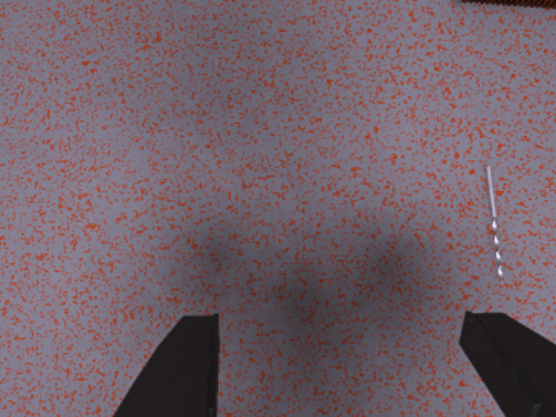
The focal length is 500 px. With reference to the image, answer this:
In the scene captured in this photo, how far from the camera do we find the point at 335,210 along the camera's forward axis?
10.37 inches

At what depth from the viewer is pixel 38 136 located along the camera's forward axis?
0.910 ft

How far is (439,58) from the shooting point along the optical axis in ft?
0.909

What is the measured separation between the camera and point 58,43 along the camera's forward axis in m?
0.288

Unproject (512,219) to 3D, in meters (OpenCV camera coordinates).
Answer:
(0.115, 0.006, 0.259)

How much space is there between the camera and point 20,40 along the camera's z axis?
0.949ft

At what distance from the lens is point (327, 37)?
282 mm

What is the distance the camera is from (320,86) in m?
0.277

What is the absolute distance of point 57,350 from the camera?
0.254 metres

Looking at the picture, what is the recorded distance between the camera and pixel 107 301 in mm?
258

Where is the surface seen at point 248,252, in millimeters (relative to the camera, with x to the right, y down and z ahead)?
(-16, 23, 261)
